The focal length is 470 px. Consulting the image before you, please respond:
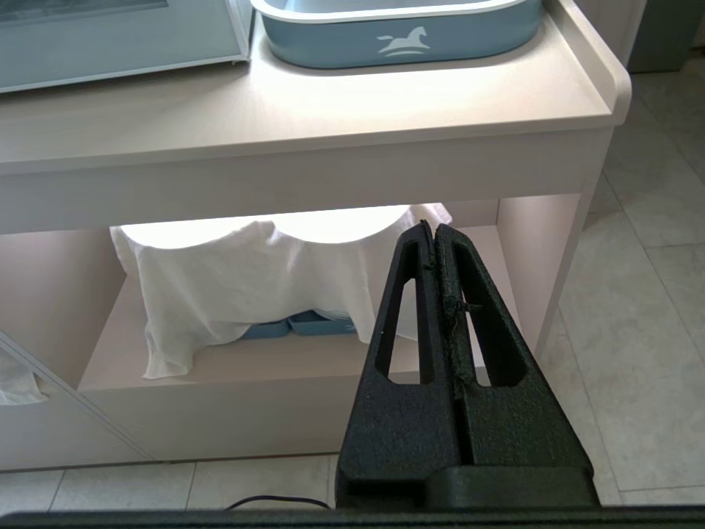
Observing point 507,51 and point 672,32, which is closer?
point 507,51

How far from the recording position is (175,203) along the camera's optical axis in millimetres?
545

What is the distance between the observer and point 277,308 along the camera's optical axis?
32.87 inches

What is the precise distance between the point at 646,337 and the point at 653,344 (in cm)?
2.4

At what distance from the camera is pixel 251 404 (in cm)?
93.6

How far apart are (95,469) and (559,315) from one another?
4.052ft

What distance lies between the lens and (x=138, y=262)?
2.629 ft

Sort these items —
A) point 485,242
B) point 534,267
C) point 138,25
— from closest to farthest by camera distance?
point 138,25 < point 534,267 < point 485,242

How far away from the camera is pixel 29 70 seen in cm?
55.4

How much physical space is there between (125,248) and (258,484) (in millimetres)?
605

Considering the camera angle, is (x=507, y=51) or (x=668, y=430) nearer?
(x=507, y=51)

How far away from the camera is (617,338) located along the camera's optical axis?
1.23 metres

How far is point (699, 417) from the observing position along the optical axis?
1.08 m

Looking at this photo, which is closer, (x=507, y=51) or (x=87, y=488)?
(x=507, y=51)

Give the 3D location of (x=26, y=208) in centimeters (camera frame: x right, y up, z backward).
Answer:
(-35.3, 6.1, -55.3)

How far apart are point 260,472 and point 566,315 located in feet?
2.91

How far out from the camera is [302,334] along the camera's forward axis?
2.973ft

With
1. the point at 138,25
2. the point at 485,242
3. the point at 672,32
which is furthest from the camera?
the point at 672,32

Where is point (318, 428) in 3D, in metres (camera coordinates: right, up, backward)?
(-0.071, -0.346, -1.020)

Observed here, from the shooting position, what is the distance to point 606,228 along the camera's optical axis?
4.762ft

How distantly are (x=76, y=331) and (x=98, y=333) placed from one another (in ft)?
0.20

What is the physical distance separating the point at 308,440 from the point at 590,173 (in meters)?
0.82

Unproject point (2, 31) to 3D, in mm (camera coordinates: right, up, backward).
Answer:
(-359, 240, -527)
